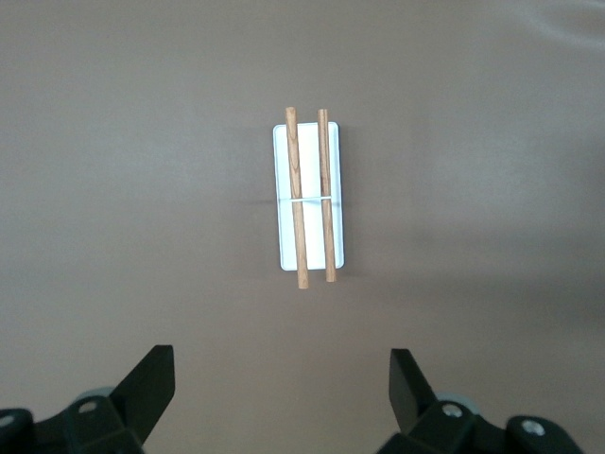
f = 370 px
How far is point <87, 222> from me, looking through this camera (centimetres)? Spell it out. sixty-two centimetres
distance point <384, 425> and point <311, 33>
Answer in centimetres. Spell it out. sixty-eight centimetres
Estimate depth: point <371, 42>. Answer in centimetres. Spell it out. fifty-nine centimetres
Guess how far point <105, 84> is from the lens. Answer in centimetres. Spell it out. sixty centimetres
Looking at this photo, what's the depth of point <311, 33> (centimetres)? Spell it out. fifty-nine centimetres
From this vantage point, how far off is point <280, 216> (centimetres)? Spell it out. sixty-one centimetres
